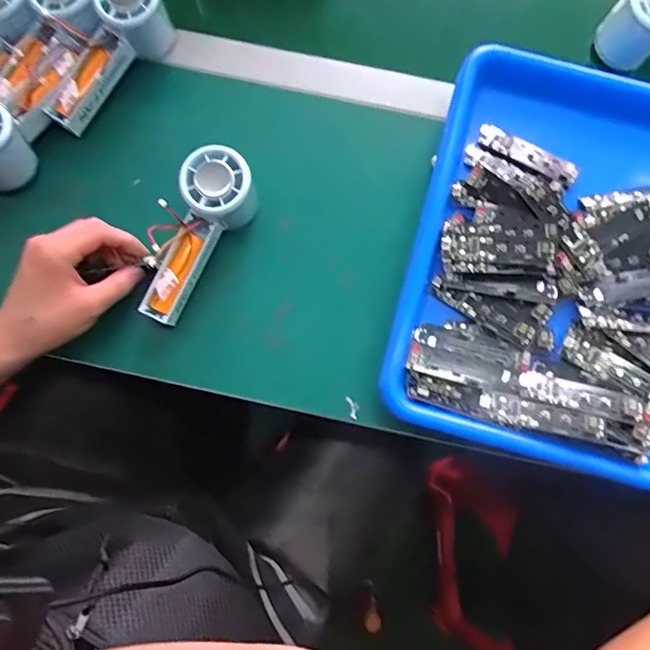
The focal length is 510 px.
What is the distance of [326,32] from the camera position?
869 mm

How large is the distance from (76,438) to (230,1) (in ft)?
1.659

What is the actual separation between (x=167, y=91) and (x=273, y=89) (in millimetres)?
115

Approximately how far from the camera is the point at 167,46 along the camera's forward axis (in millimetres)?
490

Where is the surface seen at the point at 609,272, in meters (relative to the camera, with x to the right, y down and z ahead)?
(0.234, -0.043, 0.421)

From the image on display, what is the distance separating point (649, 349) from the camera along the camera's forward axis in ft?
1.360

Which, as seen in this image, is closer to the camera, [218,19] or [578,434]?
[578,434]

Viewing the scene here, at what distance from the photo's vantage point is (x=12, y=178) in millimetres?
470

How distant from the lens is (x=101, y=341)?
44.1cm

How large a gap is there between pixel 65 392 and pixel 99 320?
0.140 m

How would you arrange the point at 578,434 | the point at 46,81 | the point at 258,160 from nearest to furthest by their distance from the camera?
the point at 578,434 < the point at 46,81 < the point at 258,160

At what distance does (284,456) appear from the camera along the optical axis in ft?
1.855

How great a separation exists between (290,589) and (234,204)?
1.088ft

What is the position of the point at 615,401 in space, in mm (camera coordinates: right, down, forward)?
(227, 60, 399)

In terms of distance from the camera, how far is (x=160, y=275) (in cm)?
42.5

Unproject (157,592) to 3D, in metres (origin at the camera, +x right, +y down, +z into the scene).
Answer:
(-0.132, 0.210, 0.403)

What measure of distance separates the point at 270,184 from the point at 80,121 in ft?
0.718

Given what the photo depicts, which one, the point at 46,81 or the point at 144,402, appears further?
the point at 144,402

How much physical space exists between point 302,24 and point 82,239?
1.822 feet

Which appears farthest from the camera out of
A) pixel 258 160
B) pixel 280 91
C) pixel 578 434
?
pixel 258 160

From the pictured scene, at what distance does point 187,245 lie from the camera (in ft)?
1.417

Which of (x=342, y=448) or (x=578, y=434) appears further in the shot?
(x=342, y=448)

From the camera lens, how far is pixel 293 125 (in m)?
0.568
